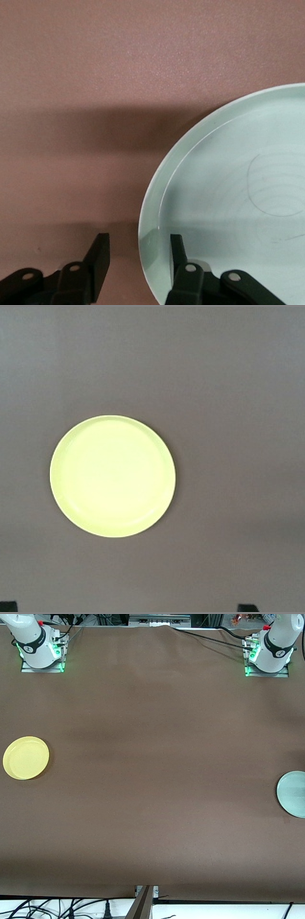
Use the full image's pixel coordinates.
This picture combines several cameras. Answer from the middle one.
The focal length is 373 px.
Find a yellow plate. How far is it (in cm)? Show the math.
Position in the image: (112, 477)
Opposite edges: (50, 476), (176, 476)
Span in pixels = 176 - 50 = 126 px
Actual span ≈ 18.7 cm
Depth = focal length × actual span / span in pixels = 373 × 18.7 / 126 = 55.4 cm
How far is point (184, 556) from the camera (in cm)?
59.3
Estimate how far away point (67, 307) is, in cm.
51.0
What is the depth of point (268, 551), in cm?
58.7
